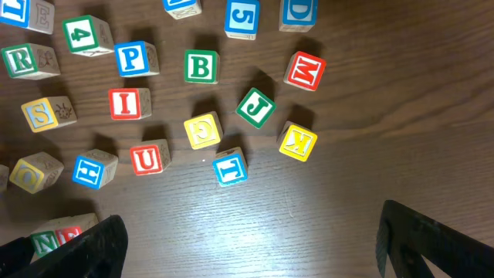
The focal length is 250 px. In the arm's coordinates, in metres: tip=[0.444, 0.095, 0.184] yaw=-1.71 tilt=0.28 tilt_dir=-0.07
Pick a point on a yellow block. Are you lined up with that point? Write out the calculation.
Yellow block: pixel (297, 144)
Where the gripper would land: (249, 144)
Gap right in the picture ≈ 0.050 m
Gap up in the picture ≈ 0.007 m
Picture right, in the arm's axes = (cos(yaw), sin(yaw)) = (cos(-1.71), sin(-1.71)) = (-0.139, -0.990)
Picture up, in the arm's axes = (-sin(yaw), cos(yaw)) = (0.990, -0.139)
Move = gap right × picture right + gap up × picture up = 0.050 × (-0.139, -0.990) + 0.007 × (0.990, -0.139) = (0.000, -0.050) m
Goal = tip + move = (0.444, 0.095) + (0.000, -0.050) = (0.444, 0.045) m
Distance to move = √(0.000² + (-0.050)²) = 0.050 m
Lined up (within 0.02 m)? 0.050 ≥ 0.02, so no
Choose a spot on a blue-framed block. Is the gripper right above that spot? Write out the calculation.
Blue-framed block: pixel (237, 16)
Where the gripper would land: (249, 144)
Gap right in the picture ≈ -0.012 m
Gap up in the picture ≈ 0.126 m
Picture right, in the arm's axes = (cos(yaw), sin(yaw)) = (cos(-1.71), sin(-1.71)) = (-0.139, -0.990)
Picture up, in the arm's axes = (-sin(yaw), cos(yaw)) = (0.990, -0.139)
Move = gap right × picture right + gap up × picture up = -0.012 × (-0.139, -0.990) + 0.126 × (0.990, -0.139) = (0.126, -0.006) m
Goal = tip + move = (0.444, 0.095) + (0.126, -0.006) = (0.570, 0.089) m
Distance to move = √(0.126² + (-0.006)²) = 0.126 m
Lined up (within 0.02 m)? 0.126 ≥ 0.02, so no
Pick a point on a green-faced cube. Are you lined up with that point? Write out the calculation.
Green-faced cube: pixel (86, 30)
Where the gripper would land: (249, 144)
Gap right in the picture ≈ -0.154 m
Gap up in the picture ≈ 0.114 m
Picture right, in the arm's axes = (cos(yaw), sin(yaw)) = (cos(-1.71), sin(-1.71)) = (-0.139, -0.990)
Picture up, in the arm's axes = (-sin(yaw), cos(yaw)) = (0.990, -0.139)
Move = gap right × picture right + gap up × picture up = -0.154 × (-0.139, -0.990) + 0.114 × (0.990, -0.139) = (0.134, 0.137) m
Goal = tip + move = (0.444, 0.095) + (0.134, 0.137) = (0.578, 0.232) m
Distance to move = √(0.134² + 0.137²) = 0.192 m
Lined up (within 0.02 m)? 0.192 ≥ 0.02, so no
